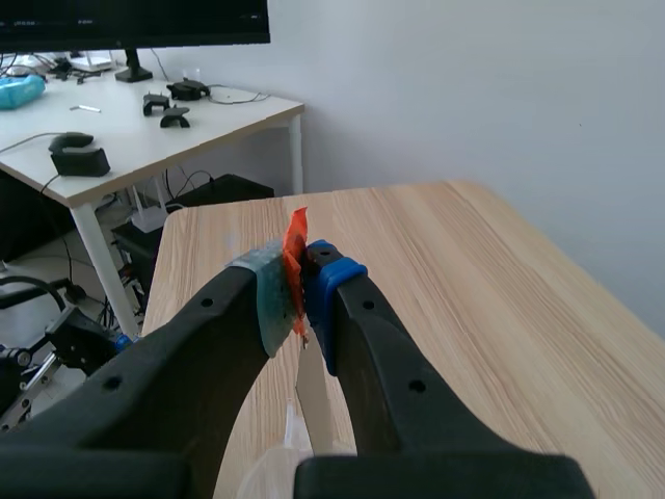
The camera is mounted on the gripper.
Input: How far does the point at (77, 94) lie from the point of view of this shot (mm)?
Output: about 1277 mm
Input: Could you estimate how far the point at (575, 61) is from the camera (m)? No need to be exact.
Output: about 0.75 m
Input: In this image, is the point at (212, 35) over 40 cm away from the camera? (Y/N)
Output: Y
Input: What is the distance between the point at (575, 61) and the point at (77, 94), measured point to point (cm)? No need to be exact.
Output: about 139 cm
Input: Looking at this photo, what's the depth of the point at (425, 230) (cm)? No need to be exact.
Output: about 65 cm
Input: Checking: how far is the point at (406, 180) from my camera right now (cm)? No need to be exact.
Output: about 110 cm
